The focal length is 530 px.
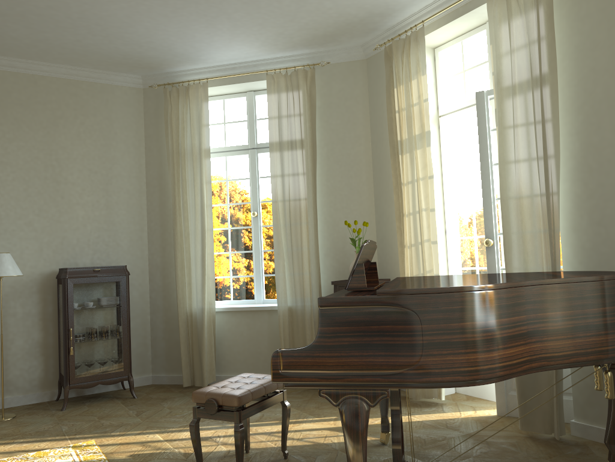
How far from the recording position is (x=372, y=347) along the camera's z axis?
246 centimetres

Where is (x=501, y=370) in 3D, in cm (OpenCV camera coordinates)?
(90, 65, 247)

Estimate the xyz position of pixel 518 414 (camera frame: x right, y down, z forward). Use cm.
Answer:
(169, 147, 428)

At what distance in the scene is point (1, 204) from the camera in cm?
552

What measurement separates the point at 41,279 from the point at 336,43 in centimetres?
400

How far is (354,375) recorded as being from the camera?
97.5 inches

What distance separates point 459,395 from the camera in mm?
5034

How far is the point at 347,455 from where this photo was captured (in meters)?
2.47

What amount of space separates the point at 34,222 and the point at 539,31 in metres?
5.10

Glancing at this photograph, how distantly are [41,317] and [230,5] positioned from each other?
3722 millimetres

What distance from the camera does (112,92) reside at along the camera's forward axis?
244 inches

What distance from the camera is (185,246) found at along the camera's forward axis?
5.99m

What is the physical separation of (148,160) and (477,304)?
486 centimetres

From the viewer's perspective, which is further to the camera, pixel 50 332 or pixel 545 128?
pixel 50 332

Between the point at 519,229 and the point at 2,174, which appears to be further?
the point at 2,174

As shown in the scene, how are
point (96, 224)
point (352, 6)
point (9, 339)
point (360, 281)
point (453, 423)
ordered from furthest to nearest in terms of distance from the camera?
point (96, 224) > point (9, 339) > point (352, 6) > point (453, 423) > point (360, 281)

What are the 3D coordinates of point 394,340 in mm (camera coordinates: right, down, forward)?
(398, 502, 2440)

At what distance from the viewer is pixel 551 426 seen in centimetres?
379

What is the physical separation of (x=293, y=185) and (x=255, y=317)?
1534 millimetres

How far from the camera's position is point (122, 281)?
5.57 m

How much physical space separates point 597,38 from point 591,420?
263 cm

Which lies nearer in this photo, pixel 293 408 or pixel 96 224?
pixel 293 408

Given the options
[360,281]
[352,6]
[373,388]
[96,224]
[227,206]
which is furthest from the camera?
[227,206]
